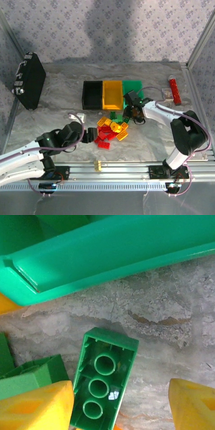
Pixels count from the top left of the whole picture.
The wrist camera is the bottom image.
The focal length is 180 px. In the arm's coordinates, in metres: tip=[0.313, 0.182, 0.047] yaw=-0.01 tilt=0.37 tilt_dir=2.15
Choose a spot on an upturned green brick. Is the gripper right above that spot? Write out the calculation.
Upturned green brick: at (103, 380)
Where the gripper would land: (124, 380)
Error right in the picture ≈ -0.013 m
Error up in the picture ≈ -0.001 m
Picture right, in the arm's axes = (cos(yaw), sin(yaw)) = (cos(-0.01), sin(-0.01)) = (1.000, -0.010)
Picture up, in the arm's axes = (-sin(yaw), cos(yaw)) = (0.010, 1.000)
Move = error right × picture right + error up × picture up = -0.013 × (1.000, -0.010) + (-0.001) × (0.010, 1.000) = (-0.013, -0.001) m
New position = tip + move = (0.313, 0.182) + (-0.013, -0.001) = (0.300, 0.181) m
Distance to move = √((-0.013)² + (-0.001)²) = 0.013 m
Lined up (within 0.02 m)? 0.013 < 0.02, so yes
